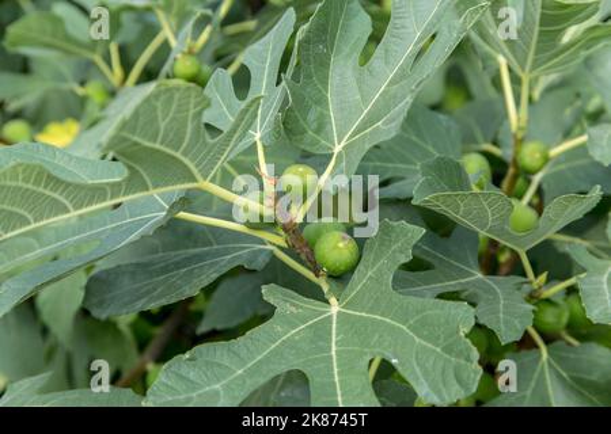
Please give distance of the unripe green fig at (337, 252) from the large lobed leaf at (337, 341). A rough figure will do. Spell it out.
Six centimetres.
Not the length, the width: how wide is the unripe green fig at (337, 252)? A rough figure will do. Spell it out.
Two centimetres.
